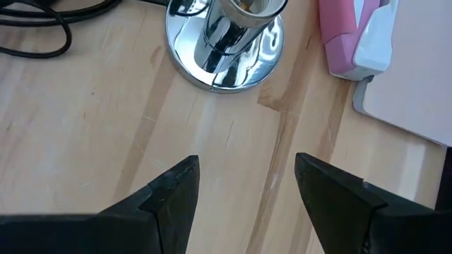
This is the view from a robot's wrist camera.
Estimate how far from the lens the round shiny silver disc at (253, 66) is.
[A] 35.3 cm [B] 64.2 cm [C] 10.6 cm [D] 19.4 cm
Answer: D
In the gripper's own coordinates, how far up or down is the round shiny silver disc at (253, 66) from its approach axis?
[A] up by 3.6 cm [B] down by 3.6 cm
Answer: A
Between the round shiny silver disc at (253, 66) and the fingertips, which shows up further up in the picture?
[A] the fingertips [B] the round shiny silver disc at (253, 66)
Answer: B
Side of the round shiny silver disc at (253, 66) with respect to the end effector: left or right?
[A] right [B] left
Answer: A
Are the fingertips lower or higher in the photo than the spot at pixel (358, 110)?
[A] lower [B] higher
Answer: A
